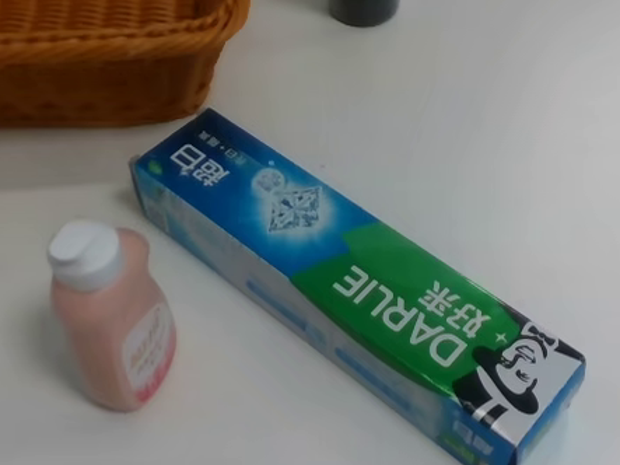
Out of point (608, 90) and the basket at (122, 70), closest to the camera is the basket at (122, 70).
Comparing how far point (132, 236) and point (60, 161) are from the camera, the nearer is point (132, 236).
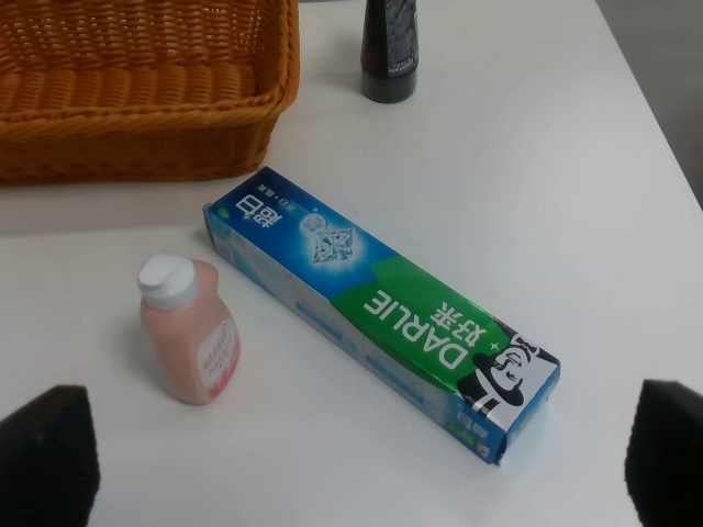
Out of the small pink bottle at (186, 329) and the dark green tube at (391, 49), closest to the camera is the small pink bottle.
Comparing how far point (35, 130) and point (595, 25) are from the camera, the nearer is point (35, 130).
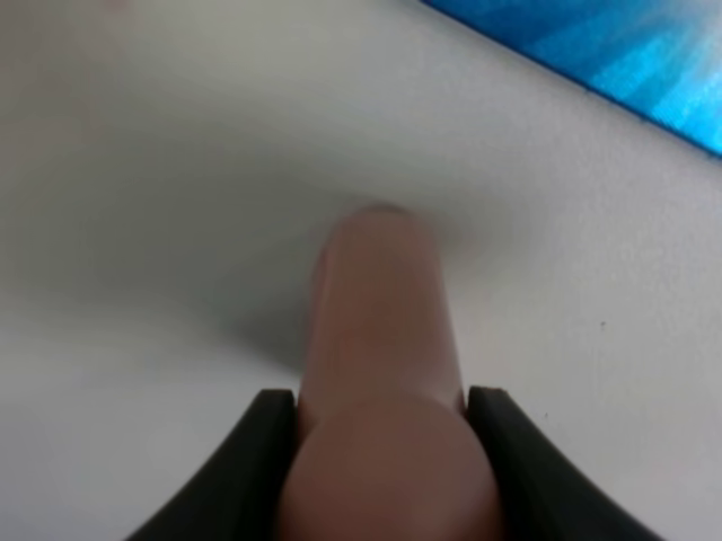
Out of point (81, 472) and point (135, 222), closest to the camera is point (81, 472).
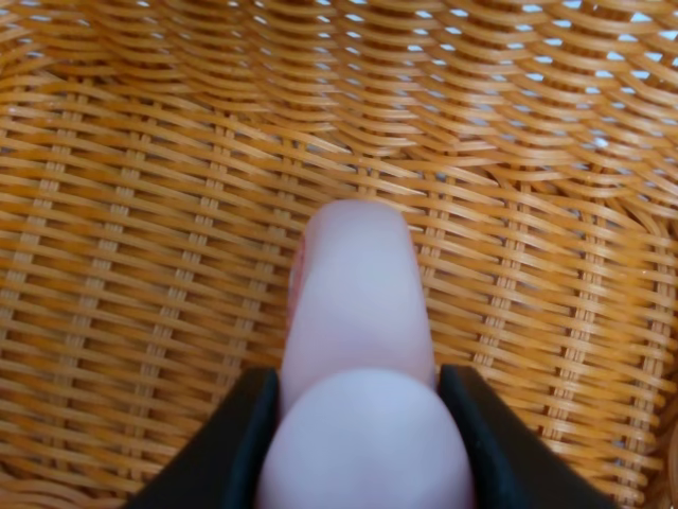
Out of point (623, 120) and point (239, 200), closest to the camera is point (623, 120).
